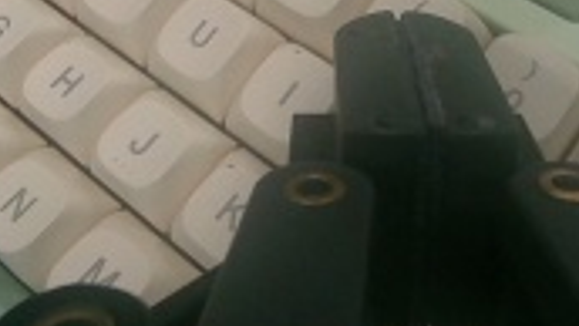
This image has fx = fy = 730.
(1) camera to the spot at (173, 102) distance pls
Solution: I'd estimate 11.9 cm.
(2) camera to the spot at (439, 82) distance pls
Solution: I'd estimate 8.2 cm.
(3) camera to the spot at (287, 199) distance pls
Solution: I'd estimate 7.1 cm.
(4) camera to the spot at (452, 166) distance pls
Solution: I'd estimate 7.5 cm.
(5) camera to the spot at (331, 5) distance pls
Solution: I'd estimate 11.3 cm.
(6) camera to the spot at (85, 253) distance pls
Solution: I'd estimate 11.1 cm.
